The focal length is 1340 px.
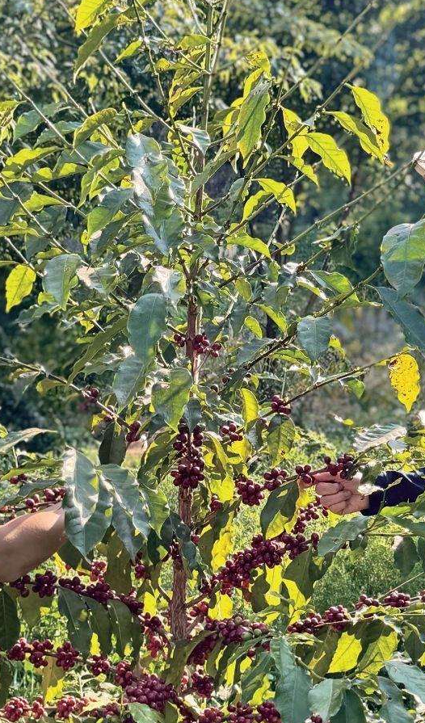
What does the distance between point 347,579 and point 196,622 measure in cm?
159

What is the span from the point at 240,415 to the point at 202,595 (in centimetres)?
36

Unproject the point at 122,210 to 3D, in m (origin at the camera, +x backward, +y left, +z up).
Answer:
(-2.36, 0.15, 0.26)

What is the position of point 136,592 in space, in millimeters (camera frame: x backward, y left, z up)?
(-2689, 154, -465)

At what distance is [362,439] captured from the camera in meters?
2.25

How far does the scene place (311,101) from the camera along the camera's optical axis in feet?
26.0

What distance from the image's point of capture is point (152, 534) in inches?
101

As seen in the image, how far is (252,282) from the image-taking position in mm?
2548

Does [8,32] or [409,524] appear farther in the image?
[8,32]

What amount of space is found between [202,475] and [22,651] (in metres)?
0.50

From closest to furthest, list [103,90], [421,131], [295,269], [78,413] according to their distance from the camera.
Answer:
1. [295,269]
2. [103,90]
3. [78,413]
4. [421,131]

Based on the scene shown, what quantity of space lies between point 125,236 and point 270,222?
13.0 ft

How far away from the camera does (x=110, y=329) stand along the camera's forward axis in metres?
2.43

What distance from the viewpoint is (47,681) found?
274cm

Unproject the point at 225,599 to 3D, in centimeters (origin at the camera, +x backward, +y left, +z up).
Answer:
(-263, -3, -47)

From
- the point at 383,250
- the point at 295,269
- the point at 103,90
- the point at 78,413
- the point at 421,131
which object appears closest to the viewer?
the point at 383,250

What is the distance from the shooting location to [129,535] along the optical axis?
6.69 ft

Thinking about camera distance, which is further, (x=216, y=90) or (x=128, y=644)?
(x=216, y=90)

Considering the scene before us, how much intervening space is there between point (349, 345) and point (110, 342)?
674 cm

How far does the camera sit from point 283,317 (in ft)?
8.01

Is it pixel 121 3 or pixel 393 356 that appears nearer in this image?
pixel 393 356

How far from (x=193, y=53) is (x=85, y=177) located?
379mm

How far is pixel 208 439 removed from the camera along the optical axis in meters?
2.48
